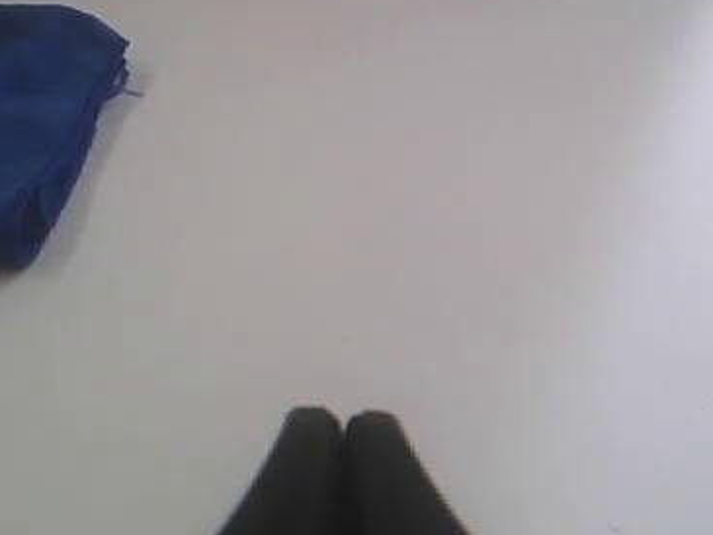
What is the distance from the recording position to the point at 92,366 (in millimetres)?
336

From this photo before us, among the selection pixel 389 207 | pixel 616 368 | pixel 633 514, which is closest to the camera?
pixel 633 514

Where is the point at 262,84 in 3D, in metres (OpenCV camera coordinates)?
(-0.049, -0.096, 0.503)

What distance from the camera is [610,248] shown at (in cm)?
43.3

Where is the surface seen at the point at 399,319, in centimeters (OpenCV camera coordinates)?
(1.7, 2.0, 37.7)

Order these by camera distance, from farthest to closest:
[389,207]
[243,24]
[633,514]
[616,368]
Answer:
1. [243,24]
2. [389,207]
3. [616,368]
4. [633,514]

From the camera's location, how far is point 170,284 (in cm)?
37.4

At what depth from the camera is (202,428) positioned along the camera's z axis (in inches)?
12.66

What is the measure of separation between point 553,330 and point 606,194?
0.110 meters

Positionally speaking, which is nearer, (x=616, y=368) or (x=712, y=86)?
(x=616, y=368)

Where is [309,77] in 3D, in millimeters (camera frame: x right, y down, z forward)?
(-25, -103, 516)

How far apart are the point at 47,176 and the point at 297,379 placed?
13.7cm

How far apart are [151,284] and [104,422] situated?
0.071 m

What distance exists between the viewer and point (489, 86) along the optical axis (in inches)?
21.13

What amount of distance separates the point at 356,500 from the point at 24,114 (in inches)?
14.75

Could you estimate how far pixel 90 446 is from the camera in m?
0.310

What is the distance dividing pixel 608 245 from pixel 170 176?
0.199 meters

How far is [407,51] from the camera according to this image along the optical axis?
556 millimetres

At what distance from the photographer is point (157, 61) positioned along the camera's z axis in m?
0.506

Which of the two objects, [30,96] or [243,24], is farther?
[243,24]

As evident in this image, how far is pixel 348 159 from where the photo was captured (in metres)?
0.459

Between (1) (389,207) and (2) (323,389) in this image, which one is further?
(1) (389,207)

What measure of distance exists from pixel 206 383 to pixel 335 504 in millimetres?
249
